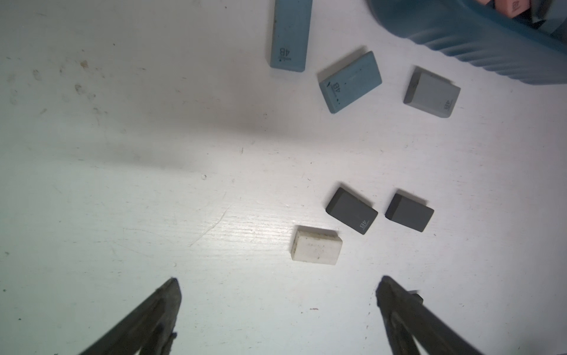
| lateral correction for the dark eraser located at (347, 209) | Right by 6.1 cm |
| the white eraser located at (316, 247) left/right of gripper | Right |
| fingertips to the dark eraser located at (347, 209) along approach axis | 8.5 cm |
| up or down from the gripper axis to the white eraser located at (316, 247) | Down |
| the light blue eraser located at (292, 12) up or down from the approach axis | Up |
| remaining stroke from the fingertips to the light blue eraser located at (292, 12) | 10.3 cm |
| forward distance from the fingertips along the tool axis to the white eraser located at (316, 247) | 7.2 cm |
